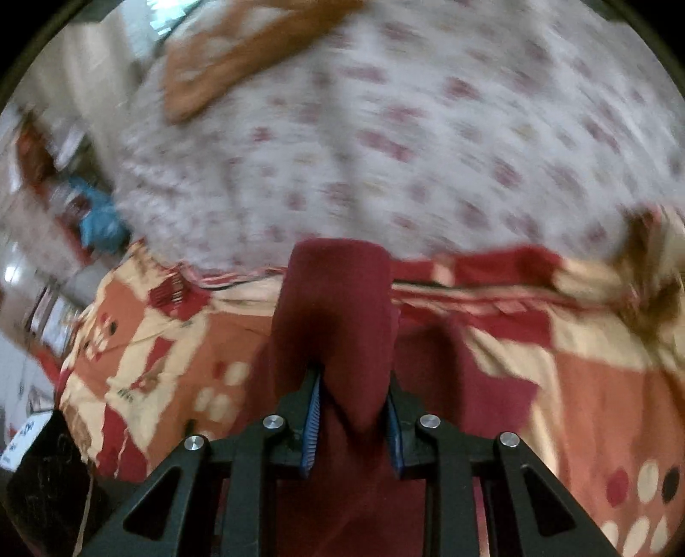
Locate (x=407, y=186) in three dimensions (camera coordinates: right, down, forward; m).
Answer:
(0.066, -0.124, 0.255)

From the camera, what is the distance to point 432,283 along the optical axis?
27.5 cm

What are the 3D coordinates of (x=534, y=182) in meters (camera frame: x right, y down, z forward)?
(0.190, -0.121, 0.192)

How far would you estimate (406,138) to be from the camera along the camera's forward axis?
23.3 cm

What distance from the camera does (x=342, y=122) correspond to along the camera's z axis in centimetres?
24.8

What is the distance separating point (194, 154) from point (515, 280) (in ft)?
1.747

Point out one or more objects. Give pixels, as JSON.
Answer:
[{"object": "red garment", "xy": [338, 317]}, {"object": "blue bag", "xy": [95, 219]}]

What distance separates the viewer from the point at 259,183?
331 millimetres

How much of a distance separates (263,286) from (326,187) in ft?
0.593

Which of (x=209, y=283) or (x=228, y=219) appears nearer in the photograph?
(x=228, y=219)

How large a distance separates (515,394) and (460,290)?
13.2 cm

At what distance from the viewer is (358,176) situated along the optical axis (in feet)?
0.892

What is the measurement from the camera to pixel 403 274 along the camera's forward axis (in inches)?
11.45

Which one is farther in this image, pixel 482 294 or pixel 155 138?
pixel 155 138

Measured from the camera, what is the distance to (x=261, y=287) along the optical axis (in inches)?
15.42

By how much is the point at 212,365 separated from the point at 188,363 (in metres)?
0.065

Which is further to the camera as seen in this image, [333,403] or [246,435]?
[333,403]

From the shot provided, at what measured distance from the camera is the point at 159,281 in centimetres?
50.2
